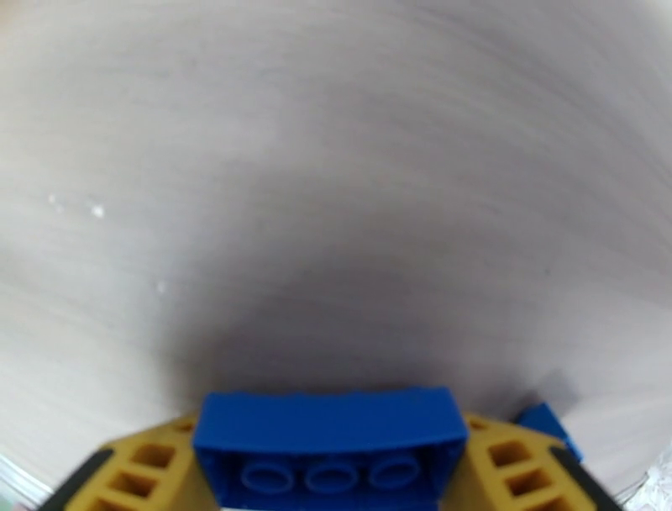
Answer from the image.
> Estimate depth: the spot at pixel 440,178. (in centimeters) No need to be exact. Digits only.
7
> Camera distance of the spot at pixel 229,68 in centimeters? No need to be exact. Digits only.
6
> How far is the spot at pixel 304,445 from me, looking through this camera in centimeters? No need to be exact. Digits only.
6
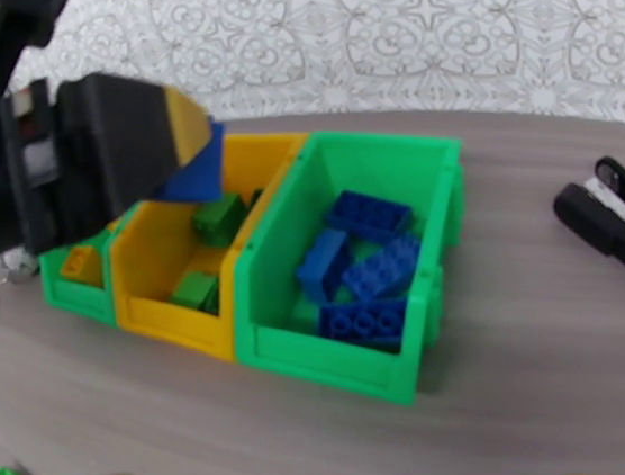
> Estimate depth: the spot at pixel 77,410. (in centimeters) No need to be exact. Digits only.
35
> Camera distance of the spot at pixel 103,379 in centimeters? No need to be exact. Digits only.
36
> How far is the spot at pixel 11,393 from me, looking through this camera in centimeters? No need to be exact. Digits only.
38
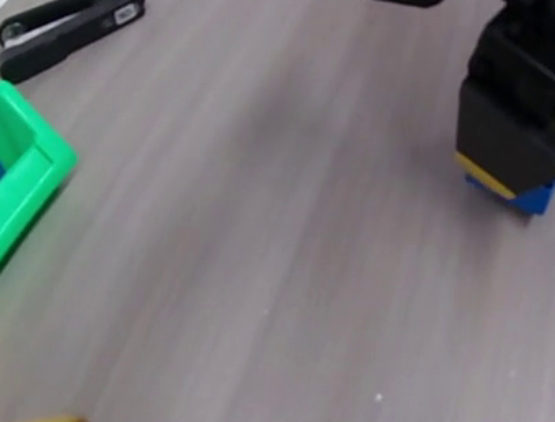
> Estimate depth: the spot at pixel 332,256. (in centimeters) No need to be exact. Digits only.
30
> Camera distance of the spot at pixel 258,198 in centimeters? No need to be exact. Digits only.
33
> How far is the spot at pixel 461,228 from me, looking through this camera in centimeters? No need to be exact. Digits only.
29
